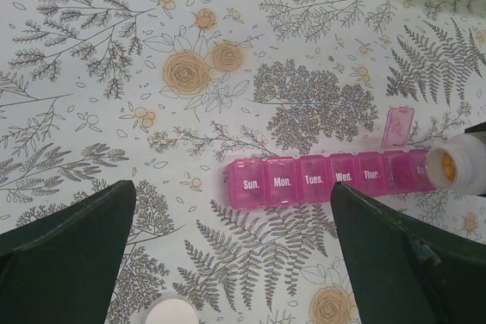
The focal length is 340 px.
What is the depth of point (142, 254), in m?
0.25
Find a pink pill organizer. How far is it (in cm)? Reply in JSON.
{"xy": [286, 181], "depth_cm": 27.2}
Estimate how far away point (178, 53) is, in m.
0.29
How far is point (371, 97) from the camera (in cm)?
33.7
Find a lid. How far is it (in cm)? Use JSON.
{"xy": [401, 116], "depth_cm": 29.5}
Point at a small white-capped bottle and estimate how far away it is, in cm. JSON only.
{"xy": [477, 163], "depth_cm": 25.0}
